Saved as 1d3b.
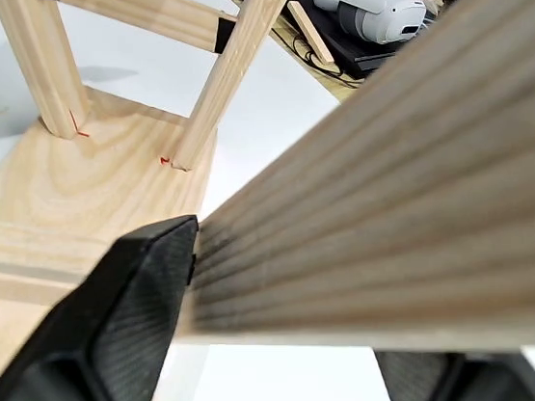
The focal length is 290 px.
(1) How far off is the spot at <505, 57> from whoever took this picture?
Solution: 1.6 inches
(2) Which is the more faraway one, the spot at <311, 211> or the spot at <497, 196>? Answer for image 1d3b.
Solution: the spot at <311, 211>
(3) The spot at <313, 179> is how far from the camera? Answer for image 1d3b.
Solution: 2.8 inches
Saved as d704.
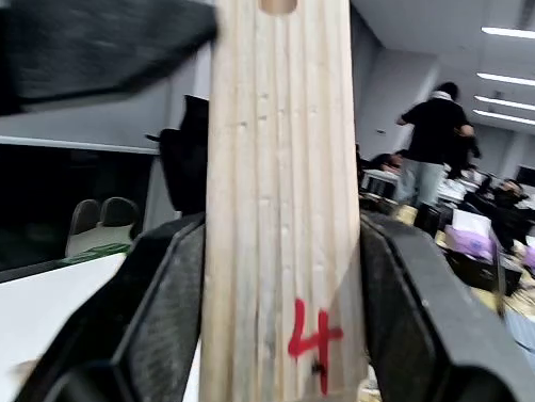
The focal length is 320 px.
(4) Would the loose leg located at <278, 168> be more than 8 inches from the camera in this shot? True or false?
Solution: false
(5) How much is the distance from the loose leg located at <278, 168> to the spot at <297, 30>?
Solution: 1.6 inches
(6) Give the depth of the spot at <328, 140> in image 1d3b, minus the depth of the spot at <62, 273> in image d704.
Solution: -20.9 inches
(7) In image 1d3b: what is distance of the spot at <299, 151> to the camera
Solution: 3.0 inches
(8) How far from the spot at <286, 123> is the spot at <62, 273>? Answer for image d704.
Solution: 25.6 inches
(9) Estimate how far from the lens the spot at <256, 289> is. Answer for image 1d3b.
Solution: 3.1 inches
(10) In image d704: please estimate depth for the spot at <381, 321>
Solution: 2.8 inches
